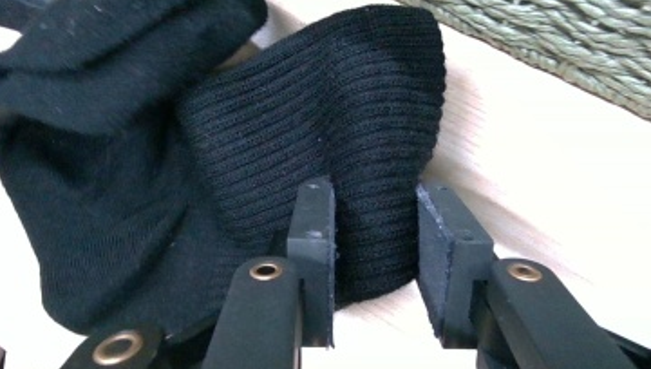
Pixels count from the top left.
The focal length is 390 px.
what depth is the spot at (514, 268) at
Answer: 6.9 cm
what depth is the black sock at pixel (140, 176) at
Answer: 11.4 cm
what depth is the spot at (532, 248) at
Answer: 12.1 cm
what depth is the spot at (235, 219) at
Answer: 10.2 cm
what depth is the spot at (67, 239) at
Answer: 10.5 cm
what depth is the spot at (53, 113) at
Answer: 9.2 cm
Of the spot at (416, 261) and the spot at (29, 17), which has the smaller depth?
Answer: the spot at (416, 261)
